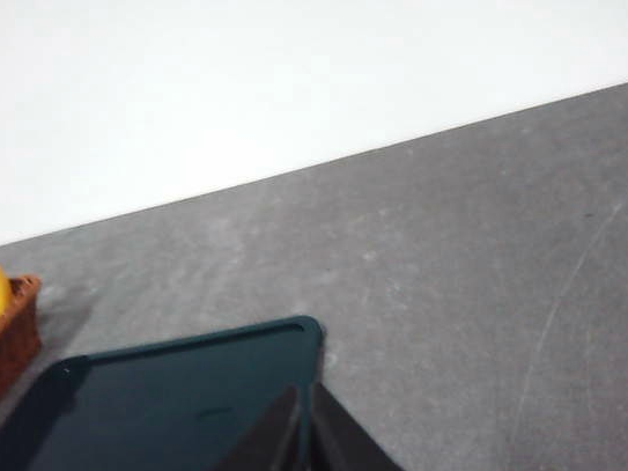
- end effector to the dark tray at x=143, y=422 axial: 21.6 centimetres
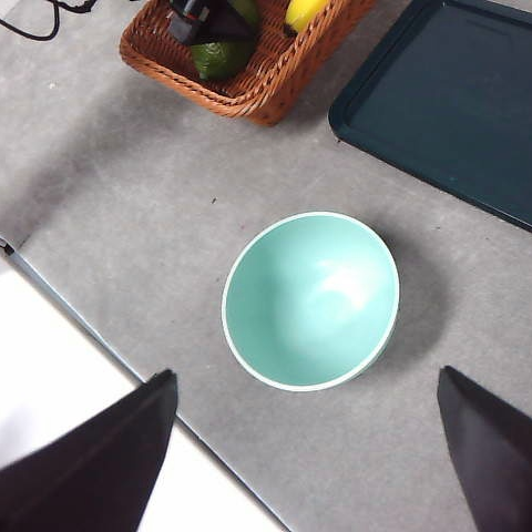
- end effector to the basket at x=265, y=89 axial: 30.6 centimetres
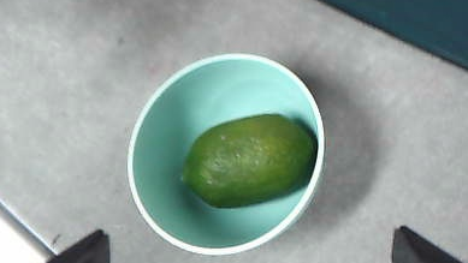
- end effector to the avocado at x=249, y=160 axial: 17.5 centimetres
